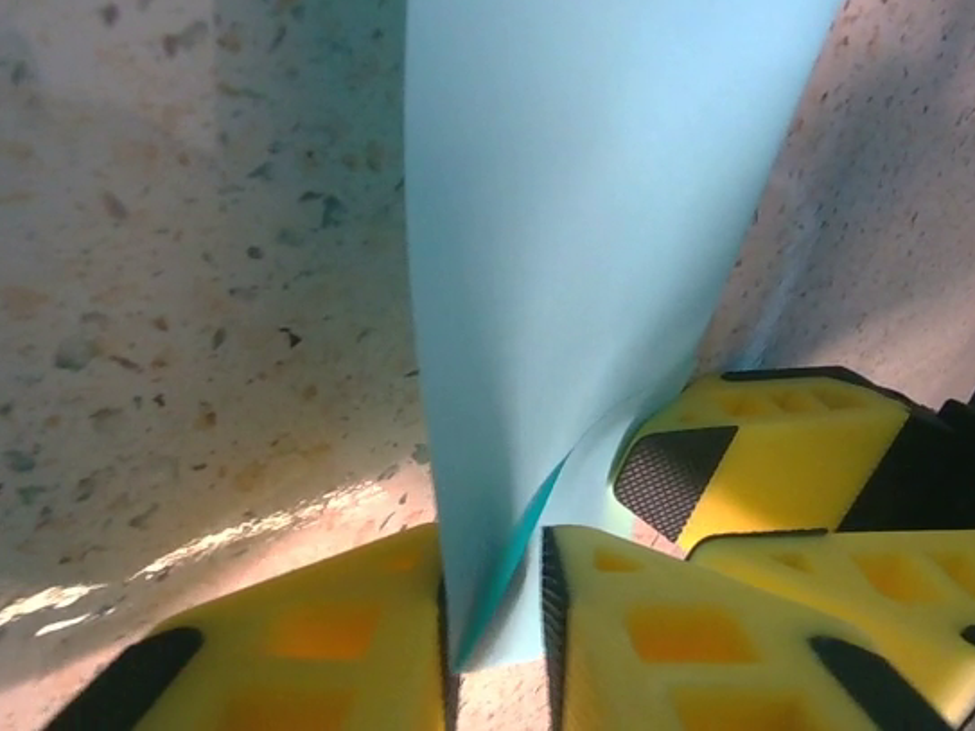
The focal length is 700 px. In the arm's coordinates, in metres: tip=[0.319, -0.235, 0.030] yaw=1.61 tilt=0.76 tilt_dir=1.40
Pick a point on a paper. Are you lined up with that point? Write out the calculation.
Paper: pixel (616, 26)
Going straight down, the gripper lands at: (487, 539)
Error right in the picture: about 0.032 m
Error up in the picture: about 0.059 m
Picture right, in the arm's axes = (cos(yaw), sin(yaw)) = (cos(1.61), sin(1.61)) = (-0.039, 0.999)
Picture up, in the arm's axes = (-sin(yaw), cos(yaw)) = (-0.999, -0.039)
Move = error right * picture right + error up * picture up = 0.032 * (-0.039, 0.999) + 0.059 * (-0.999, -0.039) = (-0.060, 0.030) m
Target = tip + move = (0.319, -0.235) + (-0.060, 0.030) = (0.259, -0.205) m
Distance to move = sqrt((-0.060)^2 + 0.030^2) = 0.067 m
Lined up (within 0.02 m)? 0.067 >= 0.02, so no
